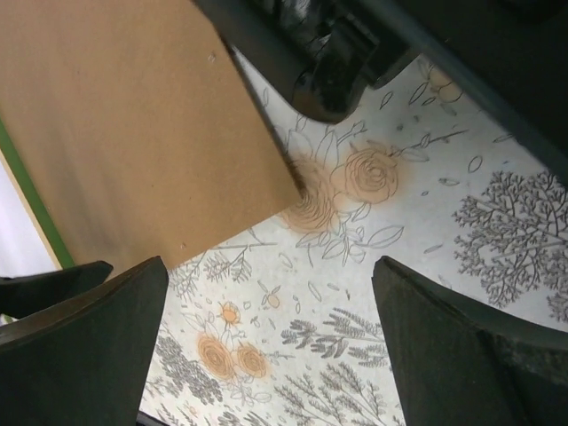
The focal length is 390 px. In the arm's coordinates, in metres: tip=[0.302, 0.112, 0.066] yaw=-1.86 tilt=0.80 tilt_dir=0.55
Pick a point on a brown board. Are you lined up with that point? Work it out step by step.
Brown board: at (143, 141)
Going straight down, the gripper lands at: (343, 217)
Error right in the picture ≈ -0.158 m
Error up in the picture ≈ 0.023 m
Picture right, in the arm's axes = (cos(yaw), sin(yaw)) = (cos(-1.86), sin(-1.86)) = (-0.285, -0.958)
Picture up, in the arm's axes = (-sin(yaw), cos(yaw)) = (0.958, -0.285)
Move = error right × picture right + error up × picture up = -0.158 × (-0.285, -0.958) + 0.023 × (0.958, -0.285) = (0.067, 0.145) m
New position = tip + move = (0.302, 0.112) + (0.067, 0.145) = (0.369, 0.257) m
Length of the move = √(0.067² + 0.145²) = 0.160 m
Lined up (within 0.02 m)? 0.160 ≥ 0.02, so no
